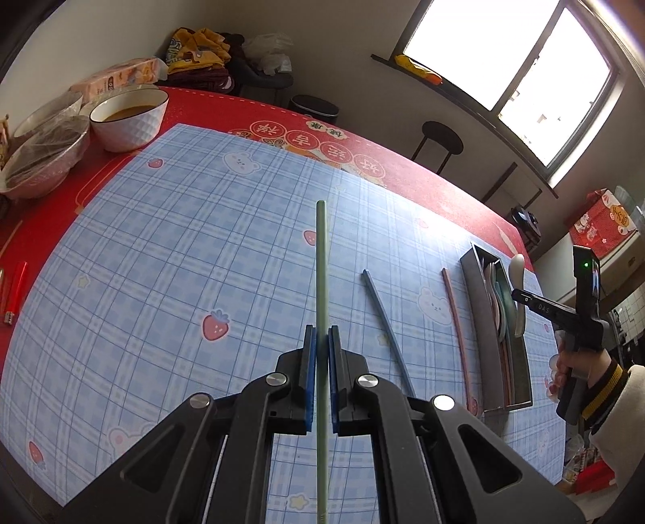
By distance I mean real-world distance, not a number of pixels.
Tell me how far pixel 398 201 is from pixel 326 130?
24.5cm

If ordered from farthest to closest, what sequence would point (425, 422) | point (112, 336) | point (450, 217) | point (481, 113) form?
1. point (481, 113)
2. point (450, 217)
3. point (112, 336)
4. point (425, 422)

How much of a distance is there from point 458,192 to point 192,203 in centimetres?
63.7

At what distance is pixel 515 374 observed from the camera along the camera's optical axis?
0.908 ft

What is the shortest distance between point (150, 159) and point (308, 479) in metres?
0.450

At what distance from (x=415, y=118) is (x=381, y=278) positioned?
1157mm

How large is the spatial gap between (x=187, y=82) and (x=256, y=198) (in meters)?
0.597

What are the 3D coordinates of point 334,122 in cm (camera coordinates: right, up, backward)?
(6.3, 66.6, -100.3)

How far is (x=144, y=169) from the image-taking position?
27.5cm

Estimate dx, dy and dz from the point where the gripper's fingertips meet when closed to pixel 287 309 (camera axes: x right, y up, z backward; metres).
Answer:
(-0.032, -0.007, -0.112)

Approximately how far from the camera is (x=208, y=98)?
17.93 inches

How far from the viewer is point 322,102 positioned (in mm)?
1001

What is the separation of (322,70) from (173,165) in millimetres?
1039

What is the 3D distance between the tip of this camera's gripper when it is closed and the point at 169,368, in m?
0.144

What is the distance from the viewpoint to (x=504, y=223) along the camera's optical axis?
2.071 ft

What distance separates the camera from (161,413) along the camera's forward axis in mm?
147

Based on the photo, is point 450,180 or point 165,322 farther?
point 450,180

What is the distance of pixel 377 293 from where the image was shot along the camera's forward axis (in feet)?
0.931

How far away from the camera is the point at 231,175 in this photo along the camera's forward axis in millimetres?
322

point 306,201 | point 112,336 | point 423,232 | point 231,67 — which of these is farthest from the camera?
point 231,67

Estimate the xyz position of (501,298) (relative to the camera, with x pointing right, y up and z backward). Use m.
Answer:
(0.325, -0.054, -0.358)

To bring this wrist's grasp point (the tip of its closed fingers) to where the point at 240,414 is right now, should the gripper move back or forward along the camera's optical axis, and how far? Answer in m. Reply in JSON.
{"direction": "back", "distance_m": 0.070}

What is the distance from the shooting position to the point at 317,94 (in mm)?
1026

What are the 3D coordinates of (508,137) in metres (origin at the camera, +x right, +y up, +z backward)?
(1.176, 0.817, -1.063)

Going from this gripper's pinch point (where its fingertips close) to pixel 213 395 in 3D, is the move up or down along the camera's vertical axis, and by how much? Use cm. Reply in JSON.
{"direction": "down", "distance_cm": 7.1}

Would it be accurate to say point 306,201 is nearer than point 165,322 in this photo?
No

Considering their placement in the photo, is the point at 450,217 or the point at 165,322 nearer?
the point at 165,322
